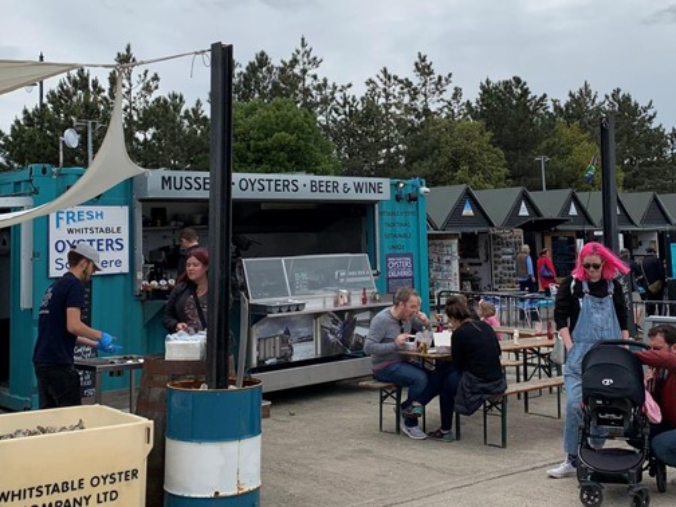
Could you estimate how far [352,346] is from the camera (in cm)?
925

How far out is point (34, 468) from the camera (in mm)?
3474

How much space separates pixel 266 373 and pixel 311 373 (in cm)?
59

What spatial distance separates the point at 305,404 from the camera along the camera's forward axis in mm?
8670

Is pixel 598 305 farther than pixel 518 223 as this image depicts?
No

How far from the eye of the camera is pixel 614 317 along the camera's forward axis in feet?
18.5

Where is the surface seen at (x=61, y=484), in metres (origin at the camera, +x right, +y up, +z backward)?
(-1.21, -1.01, -3.53)

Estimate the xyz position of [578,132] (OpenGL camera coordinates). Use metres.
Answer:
(15.50, 7.81, -51.01)

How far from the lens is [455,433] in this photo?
697cm

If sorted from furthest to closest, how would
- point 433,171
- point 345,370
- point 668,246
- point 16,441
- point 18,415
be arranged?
point 433,171
point 668,246
point 345,370
point 18,415
point 16,441

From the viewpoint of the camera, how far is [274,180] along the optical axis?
28.8 ft

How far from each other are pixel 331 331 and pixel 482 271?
14.5 meters

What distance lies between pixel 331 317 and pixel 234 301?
111 centimetres

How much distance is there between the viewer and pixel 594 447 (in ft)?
16.8

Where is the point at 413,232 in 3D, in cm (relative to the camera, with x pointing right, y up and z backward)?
(99, 27, -1043)

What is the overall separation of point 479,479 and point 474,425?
6.02 feet

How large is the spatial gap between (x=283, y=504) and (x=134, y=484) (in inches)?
60.4

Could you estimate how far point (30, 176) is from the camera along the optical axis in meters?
7.92

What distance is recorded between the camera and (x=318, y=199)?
30.3 feet

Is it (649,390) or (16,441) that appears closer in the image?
(16,441)

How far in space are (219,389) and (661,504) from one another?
113 inches

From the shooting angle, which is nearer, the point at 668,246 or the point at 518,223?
the point at 668,246

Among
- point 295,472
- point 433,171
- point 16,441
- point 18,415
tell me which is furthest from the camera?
point 433,171
